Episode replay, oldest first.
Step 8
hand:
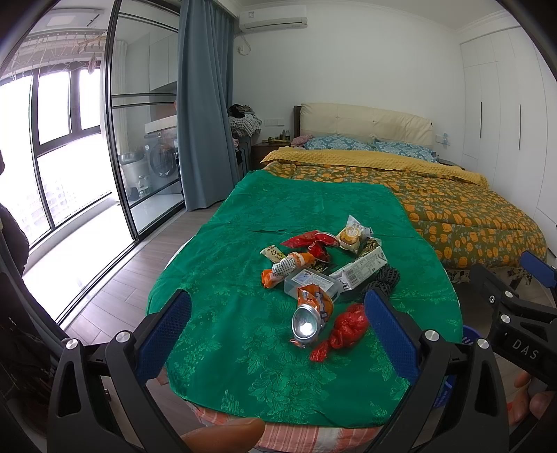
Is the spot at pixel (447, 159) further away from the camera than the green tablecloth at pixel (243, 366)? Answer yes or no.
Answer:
Yes.
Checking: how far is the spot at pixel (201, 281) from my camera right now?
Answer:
The distance from the camera to the spot at pixel (201, 281) is 16.2 inches.
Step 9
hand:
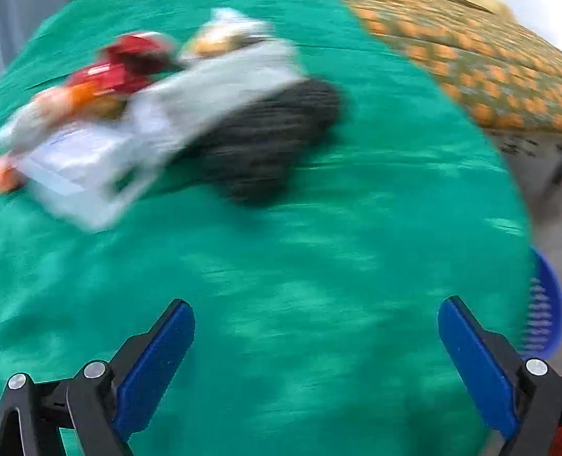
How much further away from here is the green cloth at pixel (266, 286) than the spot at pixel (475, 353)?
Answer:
The green cloth at pixel (266, 286) is farther from the camera than the spot at pixel (475, 353) by 2.8 inches.
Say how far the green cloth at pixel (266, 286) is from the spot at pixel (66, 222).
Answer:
A straight line from the green cloth at pixel (266, 286) to the spot at pixel (66, 222) would be 5.2 inches long.
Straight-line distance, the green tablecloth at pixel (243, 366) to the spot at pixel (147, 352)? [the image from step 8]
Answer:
The distance from the green tablecloth at pixel (243, 366) to the spot at pixel (147, 352) is 9.3 inches.
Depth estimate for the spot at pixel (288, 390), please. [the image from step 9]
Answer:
The spot at pixel (288, 390) has a depth from the camera of 4.6 inches.
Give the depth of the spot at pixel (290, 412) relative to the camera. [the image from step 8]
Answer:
The spot at pixel (290, 412) has a depth from the camera of 7.6 inches.
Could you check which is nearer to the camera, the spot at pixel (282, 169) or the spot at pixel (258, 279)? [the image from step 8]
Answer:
Of the spot at pixel (282, 169) and the spot at pixel (258, 279), the lower depth value goes to the spot at pixel (258, 279).
